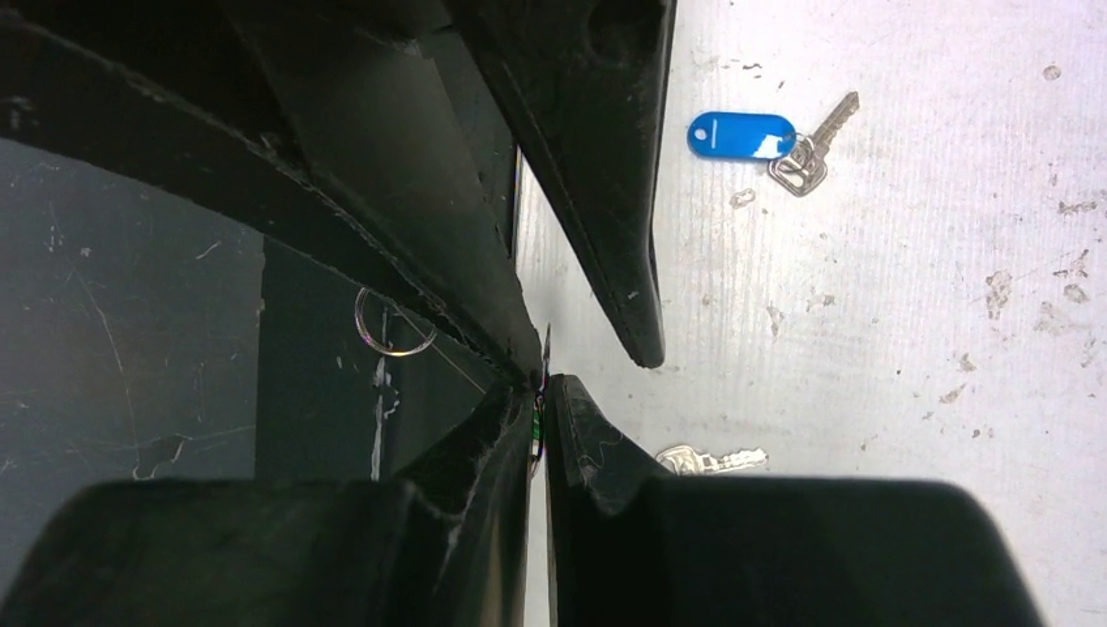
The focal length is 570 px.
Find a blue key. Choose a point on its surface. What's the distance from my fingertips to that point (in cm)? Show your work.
Where the fingertips would meet: at (537, 382), depth ≈ 14.9 cm
Blue key: at (727, 136), depth ≈ 26.7 cm
Ahead = object depth − fingertip depth = 26.7 − 14.9 = 11.8 cm
Right of the fingertips ≈ 8.7 cm
Down from the fingertips ≈ -10.1 cm
Straight-line distance = √(ahead² + right² + down²) = √(11.8² + 8.7² + (-10.1)²) = 17.8 cm
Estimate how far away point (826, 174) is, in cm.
26.6
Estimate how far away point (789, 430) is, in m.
0.272
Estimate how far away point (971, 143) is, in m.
0.257
